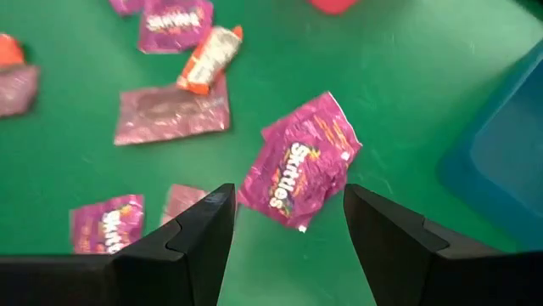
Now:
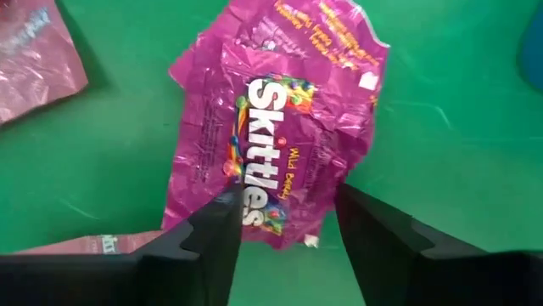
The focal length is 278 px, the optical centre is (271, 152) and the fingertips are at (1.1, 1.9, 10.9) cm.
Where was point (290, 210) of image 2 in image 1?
[296, 204]
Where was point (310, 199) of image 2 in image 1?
[306, 201]
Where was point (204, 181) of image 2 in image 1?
[261, 181]
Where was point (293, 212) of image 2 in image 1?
[297, 206]
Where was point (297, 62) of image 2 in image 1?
[316, 140]
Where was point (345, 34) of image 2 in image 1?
[341, 135]
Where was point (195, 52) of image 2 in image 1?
[275, 126]
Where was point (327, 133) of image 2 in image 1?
[321, 173]
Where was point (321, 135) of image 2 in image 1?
[318, 173]
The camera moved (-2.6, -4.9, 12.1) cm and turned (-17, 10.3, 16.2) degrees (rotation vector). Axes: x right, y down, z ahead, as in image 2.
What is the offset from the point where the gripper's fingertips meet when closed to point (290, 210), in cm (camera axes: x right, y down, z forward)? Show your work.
Match in image 1: (296, 204)
Lens distortion: small
Without the rotation = (296, 204) rotated by (17, -10.3, -16.2) degrees = (248, 120)
Shift in y = 120 - 210 = -90 px
Pixels from centre = 120 - 152 = -32 px
Depth = (focal length × move down - pixels from centre × move ahead) / shift = (278 × (-4.9) - (-32) × 12.1) / (-90) = (-1362.2 - (-387.2)) / (-90) = -975 / (-90) = 10.8 cm
Right of the camera = (x - centre x) × depth / focal length = (290 - 271) × 10.8 / 278 = 0.7 cm
Down from the camera = (y - centre y) × depth / focal length = (210 - 152) × 10.8 / 278 = 2.3 cm
From the fingertips = (right, down, depth) - fingertips = (0.7, 2.3, 10.8) - (1.1, 1.9, 10.9) = (-0.4, 0.4, -0.1) cm
Between the fingers? yes
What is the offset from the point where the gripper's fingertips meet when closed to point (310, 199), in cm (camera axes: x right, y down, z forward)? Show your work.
Match in image 1: (306, 201)
Lens distortion: small
Without the rotation = (306, 201) rotated by (17, -10.3, -16.2) degrees = (257, 114)
Shift in y = 114 - 199 = -85 px
Pixels from centre = 114 - 152 = -38 px
Depth = (focal length × move down - pixels from centre × move ahead) / shift = (278 × (-4.9) - (-38) × 12.1) / (-85) = (-1362.2 - (-459.8)) / (-85) = -902.4 / (-85) = 10.6 cm
Right of the camera = (x - centre x) × depth / focal length = (310 - 271) × 10.6 / 278 = 1.5 cm
Down from the camera = (y - centre y) × depth / focal length = (199 - 152) × 10.6 / 278 = 1.8 cm
From the fingertips = (right, down, depth) - fingertips = (1.5, 1.8, 10.6) - (1.1, 1.9, 10.9) = (0.4, -0.1, -0.3) cm
Between the fingers? yes
